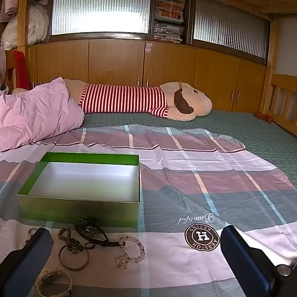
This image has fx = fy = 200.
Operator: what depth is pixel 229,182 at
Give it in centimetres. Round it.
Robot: 61 centimetres
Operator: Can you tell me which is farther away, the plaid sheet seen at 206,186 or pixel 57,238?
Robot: the plaid sheet seen at 206,186
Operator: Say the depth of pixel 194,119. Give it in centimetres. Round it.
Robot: 122 centimetres
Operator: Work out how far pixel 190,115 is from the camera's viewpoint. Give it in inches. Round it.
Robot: 45 inches
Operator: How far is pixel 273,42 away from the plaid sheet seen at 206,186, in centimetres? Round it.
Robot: 155 centimetres
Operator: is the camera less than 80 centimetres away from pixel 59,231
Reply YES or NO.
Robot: YES
